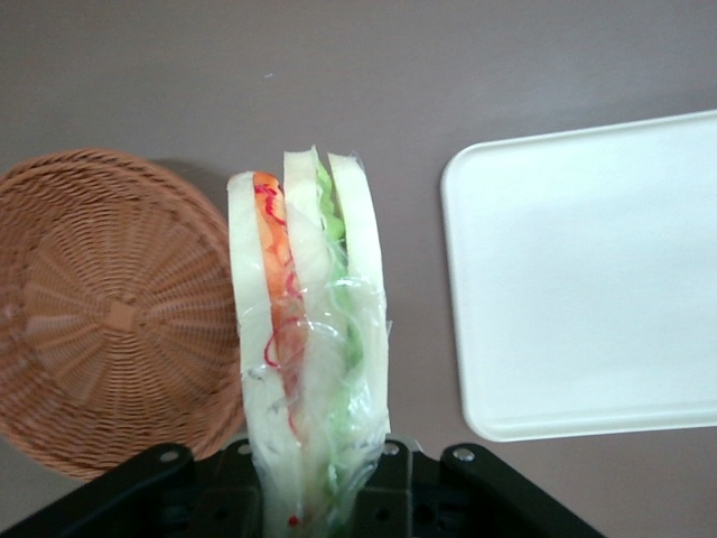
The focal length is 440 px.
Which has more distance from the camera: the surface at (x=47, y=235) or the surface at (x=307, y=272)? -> surface at (x=47, y=235)
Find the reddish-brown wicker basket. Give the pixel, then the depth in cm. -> (x=106, y=315), 40.4 cm
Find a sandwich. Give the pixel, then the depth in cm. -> (x=308, y=337), 10.9 cm
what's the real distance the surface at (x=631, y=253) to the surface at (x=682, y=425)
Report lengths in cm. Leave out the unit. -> 16.4
